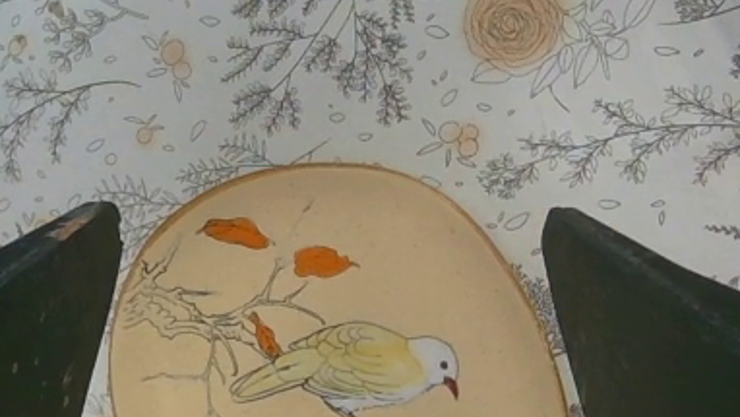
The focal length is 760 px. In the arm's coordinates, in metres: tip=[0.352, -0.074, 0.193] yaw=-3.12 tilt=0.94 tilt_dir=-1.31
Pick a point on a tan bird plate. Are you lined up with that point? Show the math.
Tan bird plate: pixel (341, 406)
Spot straight below the gripper: (468, 186)
Offset right in the image ≈ -0.053 m
Offset up in the image ≈ -0.095 m
Image right, in the arm's axes = (cos(yaw), sin(yaw)) = (cos(-3.12), sin(-3.12)) = (-1.000, -0.022)
Image up, in the arm's axes = (-sin(yaw), cos(yaw)) = (0.022, -1.000)
Move = offset right * image right + offset up * image up = -0.053 * (-1.000, -0.022) + (-0.095) * (0.022, -1.000) = (0.051, 0.096) m
New position = tip + move = (0.352, -0.074) + (0.051, 0.096) = (0.403, 0.022) m
Length of the move = sqrt(0.051^2 + 0.096^2) = 0.109 m
Lined up (within 0.02 m)? 0.109 >= 0.02, so no
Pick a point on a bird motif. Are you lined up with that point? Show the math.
Bird motif: pixel (359, 365)
Spot straight below the gripper: (468, 186)
Offset right in the image ≈ -0.046 m
Offset up in the image ≈ -0.076 m
Image right, in the arm's axes = (cos(yaw), sin(yaw)) = (cos(-3.12), sin(-3.12)) = (-1.000, -0.022)
Image up, in the arm's axes = (-sin(yaw), cos(yaw)) = (0.022, -1.000)
Move = offset right * image right + offset up * image up = -0.046 * (-1.000, -0.022) + (-0.076) * (0.022, -1.000) = (0.044, 0.077) m
New position = tip + move = (0.352, -0.074) + (0.044, 0.077) = (0.396, 0.003) m
Length of the move = sqrt(0.044^2 + 0.077^2) = 0.089 m
Lined up (within 0.02 m)? 0.089 >= 0.02, so no
